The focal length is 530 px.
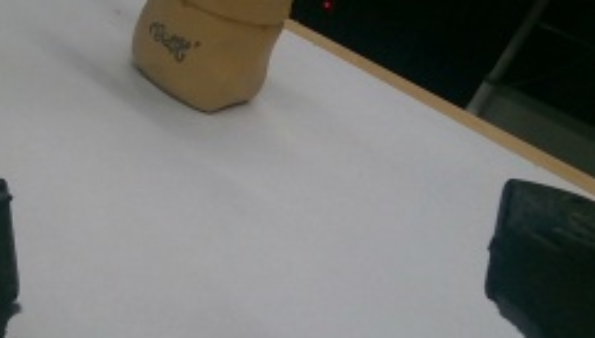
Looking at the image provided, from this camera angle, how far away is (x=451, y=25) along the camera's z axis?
170.0cm

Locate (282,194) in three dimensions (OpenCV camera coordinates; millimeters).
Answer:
(-8, 13, 268)

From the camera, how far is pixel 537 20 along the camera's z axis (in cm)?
158.4

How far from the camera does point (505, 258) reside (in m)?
0.092

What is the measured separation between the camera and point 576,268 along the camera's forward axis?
8.1cm

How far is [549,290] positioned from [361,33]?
74.19 inches

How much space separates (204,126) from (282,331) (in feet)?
0.455

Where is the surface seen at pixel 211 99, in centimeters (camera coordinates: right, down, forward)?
(-5.0, -4.0, 30.3)

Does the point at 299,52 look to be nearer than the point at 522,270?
No

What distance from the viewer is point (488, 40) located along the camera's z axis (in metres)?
1.646

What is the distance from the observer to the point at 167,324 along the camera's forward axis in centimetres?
17.7

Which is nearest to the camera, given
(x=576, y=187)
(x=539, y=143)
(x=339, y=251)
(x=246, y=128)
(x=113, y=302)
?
(x=113, y=302)

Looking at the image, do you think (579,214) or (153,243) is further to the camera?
(153,243)

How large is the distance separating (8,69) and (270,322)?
19.8 cm

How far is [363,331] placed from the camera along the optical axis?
211 mm

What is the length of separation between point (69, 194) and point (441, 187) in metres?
0.219

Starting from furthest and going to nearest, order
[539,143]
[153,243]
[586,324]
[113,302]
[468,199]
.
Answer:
[539,143] → [468,199] → [153,243] → [113,302] → [586,324]

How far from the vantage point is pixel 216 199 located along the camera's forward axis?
0.245 metres

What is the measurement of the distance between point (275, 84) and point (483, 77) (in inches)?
56.08

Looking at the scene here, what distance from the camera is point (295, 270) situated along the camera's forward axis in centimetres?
22.5

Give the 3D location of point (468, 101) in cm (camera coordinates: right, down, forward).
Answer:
(50.5, -20.4, 171.4)

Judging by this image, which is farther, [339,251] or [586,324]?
[339,251]

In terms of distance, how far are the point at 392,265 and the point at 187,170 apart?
0.345ft
